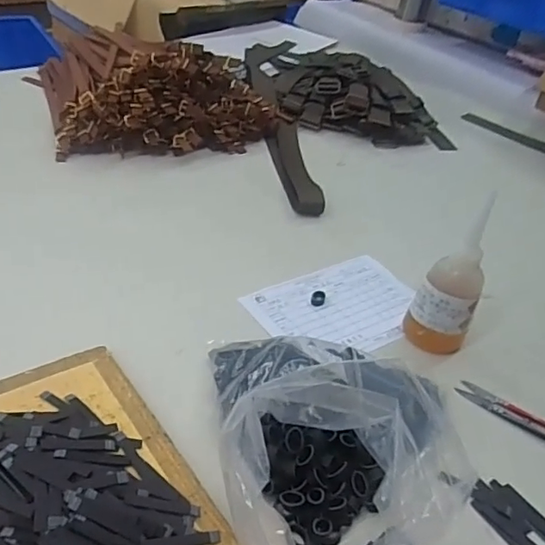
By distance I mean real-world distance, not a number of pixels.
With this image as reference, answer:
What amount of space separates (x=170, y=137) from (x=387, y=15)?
3.129 ft

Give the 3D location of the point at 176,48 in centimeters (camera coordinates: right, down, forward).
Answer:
(-17.1, -38.8, 96.9)

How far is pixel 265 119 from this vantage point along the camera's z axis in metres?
0.992

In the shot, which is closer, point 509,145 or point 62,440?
point 62,440

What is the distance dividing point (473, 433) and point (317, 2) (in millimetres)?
1405

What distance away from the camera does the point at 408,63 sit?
4.778ft

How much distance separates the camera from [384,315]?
0.661 m

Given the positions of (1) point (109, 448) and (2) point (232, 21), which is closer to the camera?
(1) point (109, 448)

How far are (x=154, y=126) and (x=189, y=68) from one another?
4.83 inches

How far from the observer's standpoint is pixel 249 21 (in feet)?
5.088

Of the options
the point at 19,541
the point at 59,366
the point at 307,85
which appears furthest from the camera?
the point at 307,85

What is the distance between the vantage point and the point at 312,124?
1062 millimetres

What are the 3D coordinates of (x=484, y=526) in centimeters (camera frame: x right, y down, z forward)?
(17.2, 20.9, 45.1)

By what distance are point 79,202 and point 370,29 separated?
1.109 m

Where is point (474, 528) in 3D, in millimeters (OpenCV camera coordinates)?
(163, 208, 446)

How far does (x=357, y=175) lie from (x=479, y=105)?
0.496 m

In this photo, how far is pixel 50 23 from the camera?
214.0 centimetres

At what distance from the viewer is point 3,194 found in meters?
0.761

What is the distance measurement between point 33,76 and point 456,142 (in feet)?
2.764

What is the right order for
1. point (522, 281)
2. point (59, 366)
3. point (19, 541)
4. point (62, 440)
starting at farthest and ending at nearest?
point (522, 281), point (59, 366), point (62, 440), point (19, 541)

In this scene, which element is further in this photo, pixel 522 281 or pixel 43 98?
pixel 43 98

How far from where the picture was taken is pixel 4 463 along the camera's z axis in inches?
15.46

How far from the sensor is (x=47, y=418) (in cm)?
44.4
